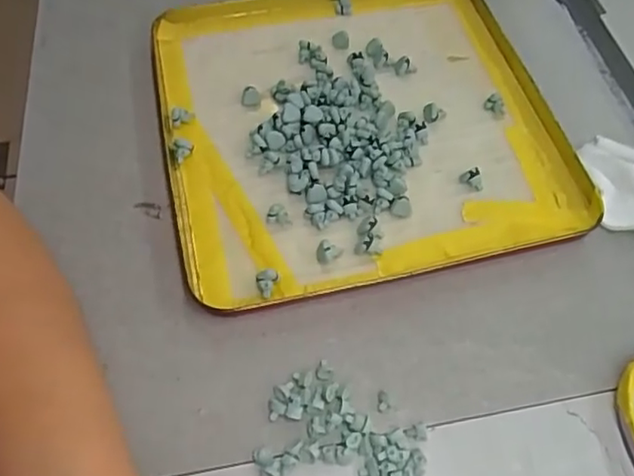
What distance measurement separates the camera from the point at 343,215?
13.53 inches

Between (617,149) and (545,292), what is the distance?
11.7 centimetres

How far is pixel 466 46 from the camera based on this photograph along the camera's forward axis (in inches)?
16.68

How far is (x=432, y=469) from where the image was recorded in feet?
0.908

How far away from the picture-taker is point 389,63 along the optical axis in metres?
0.418

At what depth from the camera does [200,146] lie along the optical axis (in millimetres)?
376

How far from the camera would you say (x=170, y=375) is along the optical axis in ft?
0.982

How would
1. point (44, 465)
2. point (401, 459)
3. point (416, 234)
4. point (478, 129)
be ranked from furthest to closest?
point (478, 129)
point (416, 234)
point (401, 459)
point (44, 465)

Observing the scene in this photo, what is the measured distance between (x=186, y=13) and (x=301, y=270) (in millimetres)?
226

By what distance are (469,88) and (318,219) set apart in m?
0.152

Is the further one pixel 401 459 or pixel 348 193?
pixel 348 193

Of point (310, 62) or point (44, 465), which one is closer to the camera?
point (44, 465)

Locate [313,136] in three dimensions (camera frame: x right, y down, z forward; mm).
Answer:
(-2, -64, 377)

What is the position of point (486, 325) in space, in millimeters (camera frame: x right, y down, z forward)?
(90, 46, 317)

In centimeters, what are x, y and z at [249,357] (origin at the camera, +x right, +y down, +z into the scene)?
(-3.3, 5.9, 30.1)

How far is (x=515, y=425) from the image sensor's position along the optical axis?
28.8cm

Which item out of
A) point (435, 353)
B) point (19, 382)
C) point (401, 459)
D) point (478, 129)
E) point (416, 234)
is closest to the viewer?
point (19, 382)

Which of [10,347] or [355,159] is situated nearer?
[10,347]

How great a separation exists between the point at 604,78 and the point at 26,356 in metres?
0.401

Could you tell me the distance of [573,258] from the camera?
1.109ft

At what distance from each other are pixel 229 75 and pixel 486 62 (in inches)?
7.16

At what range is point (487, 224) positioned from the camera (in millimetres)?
341

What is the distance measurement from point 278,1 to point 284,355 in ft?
0.883
